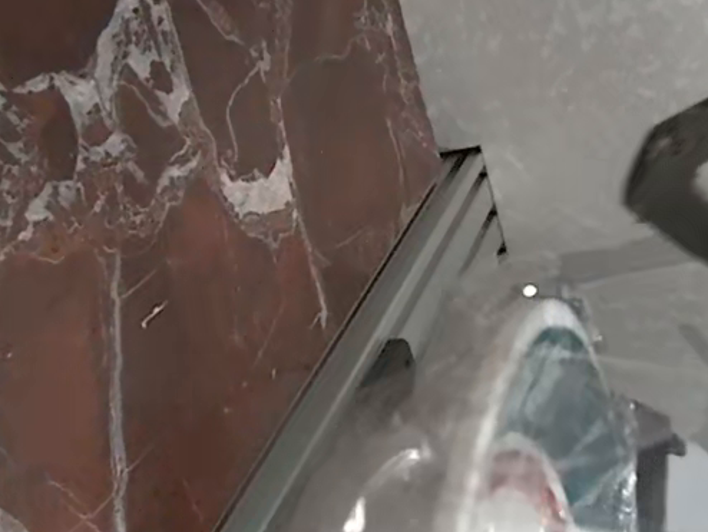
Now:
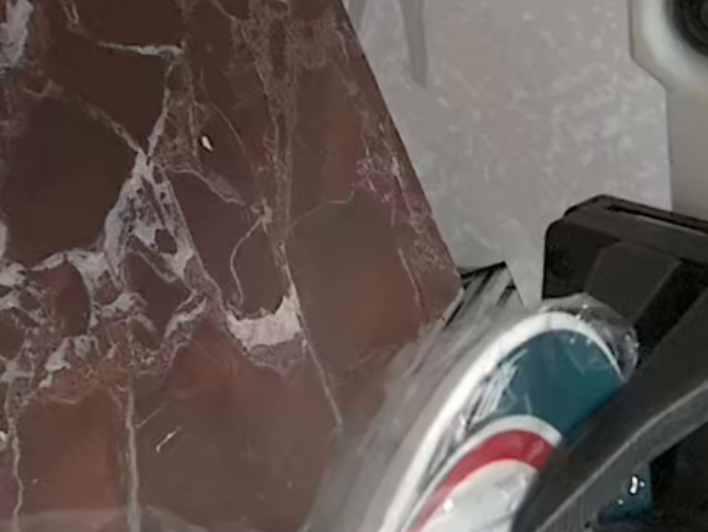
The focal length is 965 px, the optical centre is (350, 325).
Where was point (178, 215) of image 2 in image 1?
[175, 47]
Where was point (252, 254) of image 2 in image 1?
[249, 104]
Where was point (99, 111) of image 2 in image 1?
out of view
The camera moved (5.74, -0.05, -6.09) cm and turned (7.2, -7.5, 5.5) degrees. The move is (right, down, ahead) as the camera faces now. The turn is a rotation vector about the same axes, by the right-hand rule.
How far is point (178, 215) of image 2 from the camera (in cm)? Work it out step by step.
In image 1: (175, 47)
Lens distortion: small, but non-square pixels can throw off triangulation
Depth ≈ 46.8 cm
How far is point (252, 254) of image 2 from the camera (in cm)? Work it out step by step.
In image 1: (249, 104)
Lens distortion: small, but non-square pixels can throw off triangulation
Depth ≈ 50.9 cm
